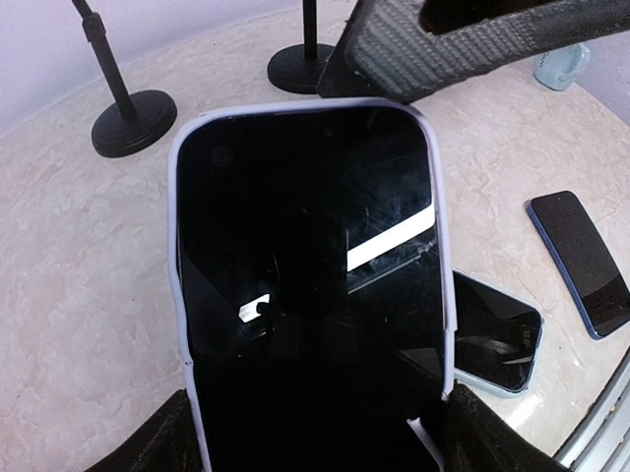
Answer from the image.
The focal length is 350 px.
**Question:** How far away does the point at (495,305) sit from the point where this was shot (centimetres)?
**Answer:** It's about 23.2 centimetres away.

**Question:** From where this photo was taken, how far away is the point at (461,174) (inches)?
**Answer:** The point at (461,174) sits about 12.4 inches away.

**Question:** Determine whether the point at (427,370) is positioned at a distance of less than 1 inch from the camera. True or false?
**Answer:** False.

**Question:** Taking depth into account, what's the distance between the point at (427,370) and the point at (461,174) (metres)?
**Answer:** Estimated: 0.274 metres.

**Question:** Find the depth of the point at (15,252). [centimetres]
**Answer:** Maybe 27.4 centimetres.

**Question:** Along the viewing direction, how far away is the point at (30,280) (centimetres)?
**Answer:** The point at (30,280) sits about 25.6 centimetres away.

